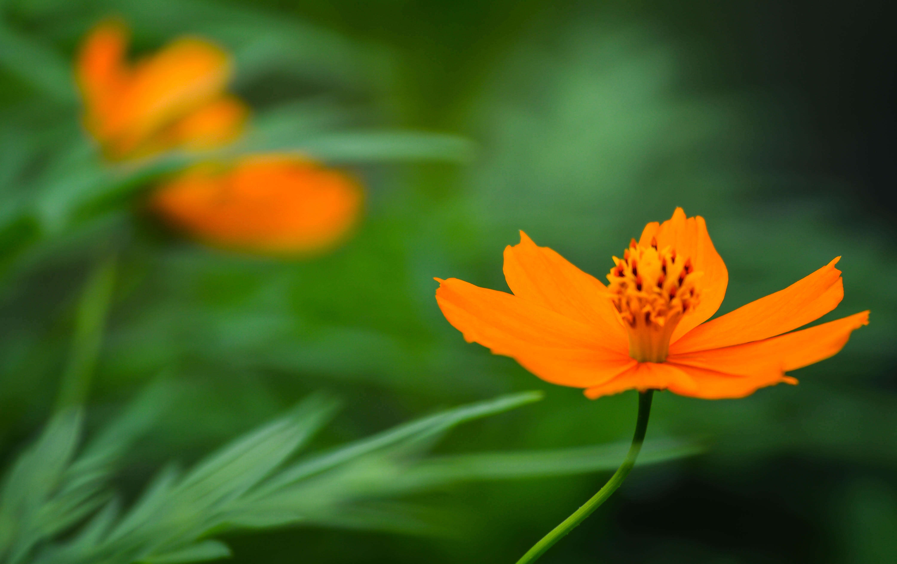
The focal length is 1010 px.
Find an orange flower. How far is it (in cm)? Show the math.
Position in the image: (648, 319)
Opposite edges: (440, 304), (867, 322)
Apparent span = √((867 - 440)² + (322 - 304)²) = 427 px
Actual span ≈ 5.1 cm
Depth = focal length × actual span / apparent span = 1010 × 5.1 / 427 = 12.1 cm
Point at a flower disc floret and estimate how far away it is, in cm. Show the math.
Position in the image: (652, 296)
Opposite edges: (648, 362), (655, 237)
Apparent span = √((655 - 648)² + (362 - 237)²) = 125 px
Actual span ≈ 1.6 cm
Depth = focal length × actual span / apparent span = 1010 × 1.6 / 125 = 12.9 cm
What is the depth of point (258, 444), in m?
0.133
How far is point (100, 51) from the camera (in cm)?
18.4
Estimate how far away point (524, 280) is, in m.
0.124
